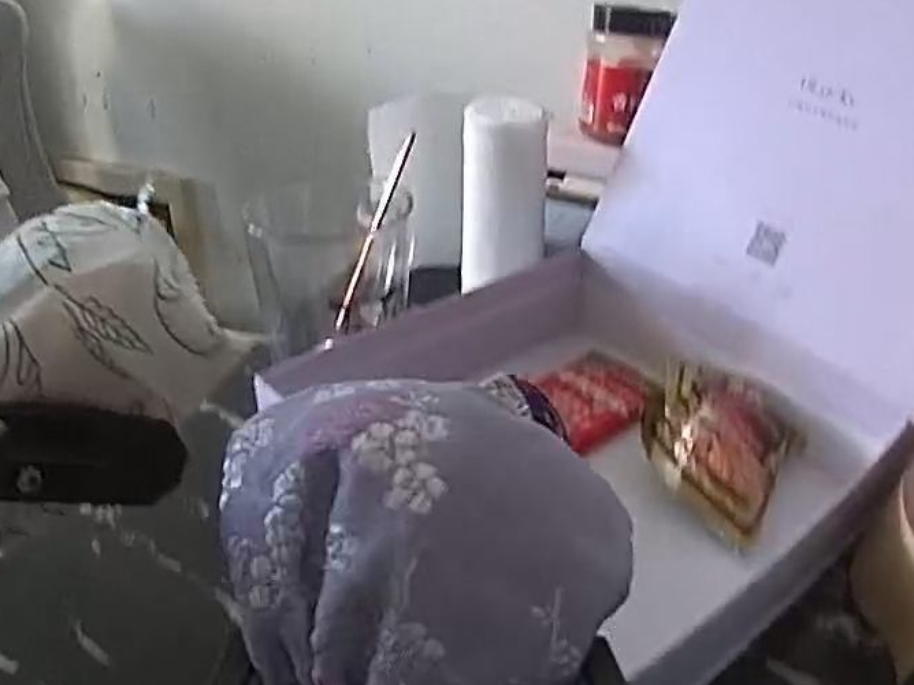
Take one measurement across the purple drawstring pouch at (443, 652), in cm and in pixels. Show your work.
True size: about 4.3 cm
Edge pixels: (249, 655), (590, 651)
Size in pixels = sqrt((590 - 249)^2 + (655 - 651)^2) = 341 px
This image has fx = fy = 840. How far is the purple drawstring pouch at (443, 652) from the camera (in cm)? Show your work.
Distance from the camera = focal length * true size / size in pixels = 840 * 4.3 / 341 = 10.6 cm
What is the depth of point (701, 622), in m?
0.27
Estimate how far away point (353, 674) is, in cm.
9.8
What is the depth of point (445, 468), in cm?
10.4
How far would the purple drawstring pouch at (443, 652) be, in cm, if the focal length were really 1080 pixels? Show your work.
Distance from the camera = focal length * true size / size in pixels = 1080 * 4.3 / 341 = 13.6 cm
